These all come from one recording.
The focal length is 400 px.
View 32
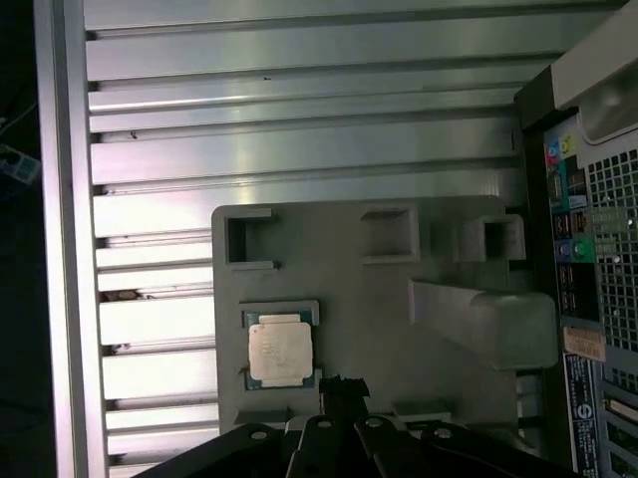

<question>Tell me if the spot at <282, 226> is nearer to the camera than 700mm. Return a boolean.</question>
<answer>true</answer>
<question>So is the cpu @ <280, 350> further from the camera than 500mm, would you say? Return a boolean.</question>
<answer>false</answer>
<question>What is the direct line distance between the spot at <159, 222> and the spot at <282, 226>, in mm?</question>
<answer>Around 93mm, point to point.</answer>
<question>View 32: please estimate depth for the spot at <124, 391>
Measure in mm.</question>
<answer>About 287mm from the camera.</answer>
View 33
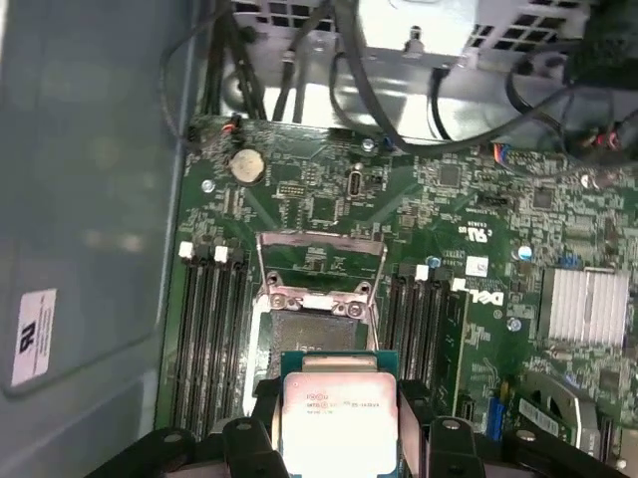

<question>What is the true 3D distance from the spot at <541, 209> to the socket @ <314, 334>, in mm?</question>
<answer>Estimated: 158mm.</answer>
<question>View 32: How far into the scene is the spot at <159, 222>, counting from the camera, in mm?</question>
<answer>Close to 293mm.</answer>
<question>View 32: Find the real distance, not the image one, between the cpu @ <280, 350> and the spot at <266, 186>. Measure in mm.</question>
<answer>Roughly 120mm.</answer>
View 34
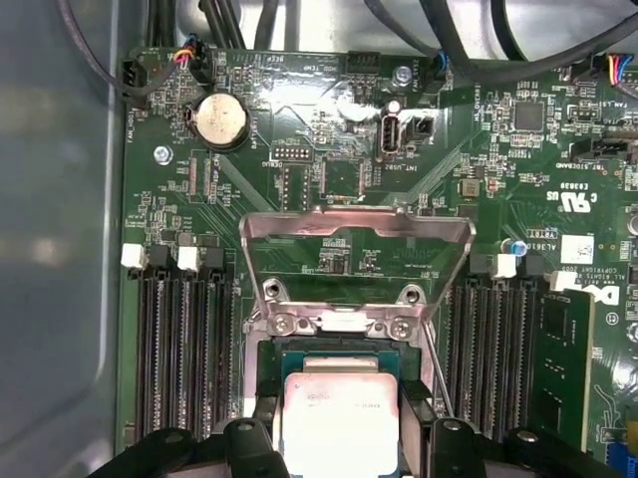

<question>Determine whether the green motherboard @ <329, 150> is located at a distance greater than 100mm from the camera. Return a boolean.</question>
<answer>true</answer>
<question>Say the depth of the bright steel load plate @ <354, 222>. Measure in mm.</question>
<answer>Roughly 160mm from the viewpoint.</answer>
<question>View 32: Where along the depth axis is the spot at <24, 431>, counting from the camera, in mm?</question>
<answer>It's about 1080mm away.</answer>
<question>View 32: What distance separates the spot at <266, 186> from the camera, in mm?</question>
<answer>Close to 295mm.</answer>
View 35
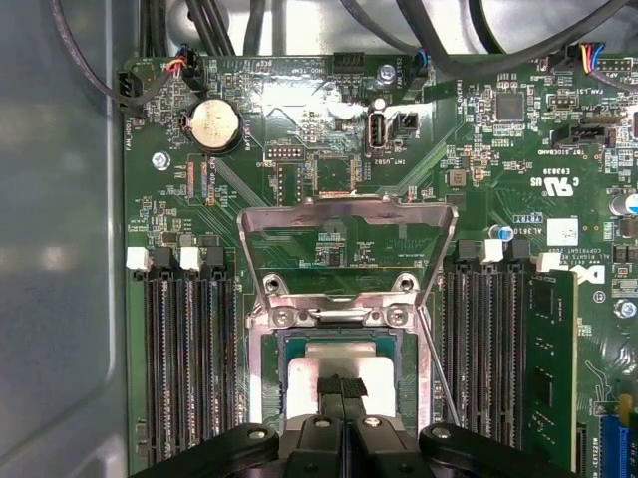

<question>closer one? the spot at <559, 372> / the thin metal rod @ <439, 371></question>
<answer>Looks like the spot at <559, 372>.</answer>
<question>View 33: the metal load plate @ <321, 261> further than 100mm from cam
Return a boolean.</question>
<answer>true</answer>
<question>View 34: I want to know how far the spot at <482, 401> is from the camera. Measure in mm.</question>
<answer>Its depth is about 159mm.</answer>
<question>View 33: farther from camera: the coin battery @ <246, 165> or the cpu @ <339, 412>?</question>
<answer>I'd go with the coin battery.</answer>
